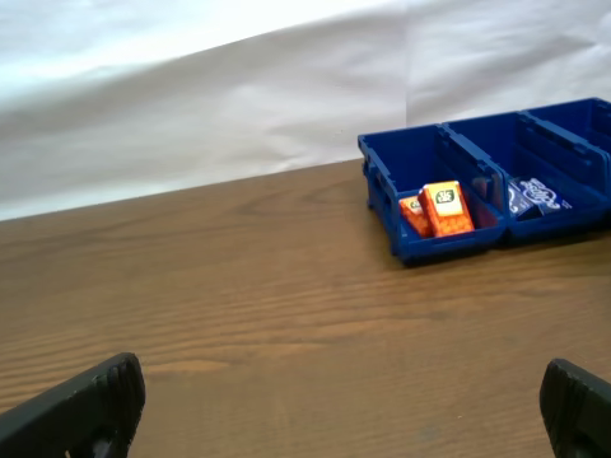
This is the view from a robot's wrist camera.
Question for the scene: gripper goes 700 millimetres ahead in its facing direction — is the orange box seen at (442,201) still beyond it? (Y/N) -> N.
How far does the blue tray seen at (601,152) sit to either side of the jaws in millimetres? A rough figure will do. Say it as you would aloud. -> Two hundred twenty-two millimetres to the right.
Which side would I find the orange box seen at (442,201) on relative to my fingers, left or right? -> Right.
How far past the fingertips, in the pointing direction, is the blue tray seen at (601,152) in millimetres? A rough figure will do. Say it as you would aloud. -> Three hundred seven millimetres.
